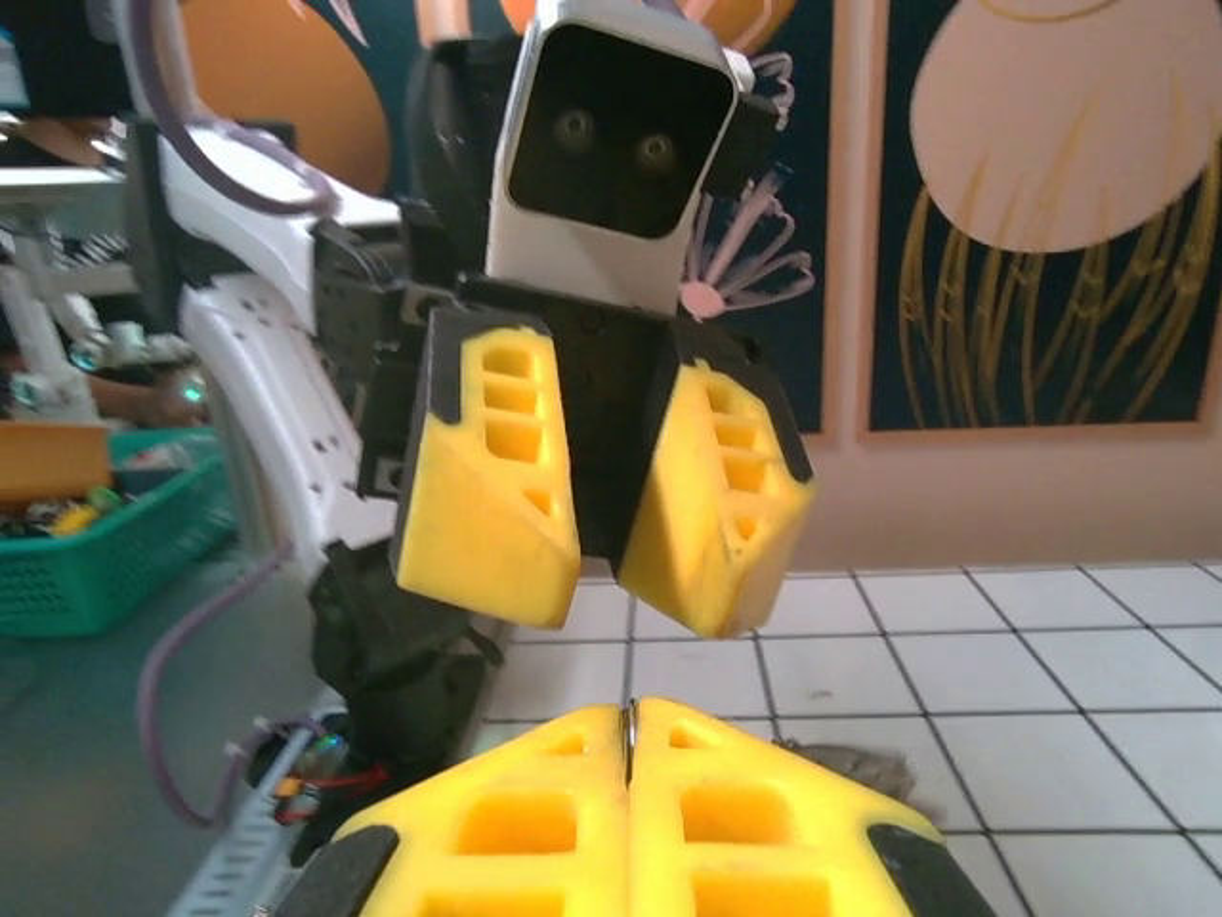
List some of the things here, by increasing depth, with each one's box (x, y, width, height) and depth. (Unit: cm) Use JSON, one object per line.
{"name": "green plastic basket", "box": [0, 430, 235, 208], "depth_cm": 62.8}
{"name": "framed painting", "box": [183, 0, 651, 432], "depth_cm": 65.4}
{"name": "framed painting", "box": [863, 0, 359, 434], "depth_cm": 66.8}
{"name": "orange box", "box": [0, 422, 113, 86], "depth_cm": 69.5}

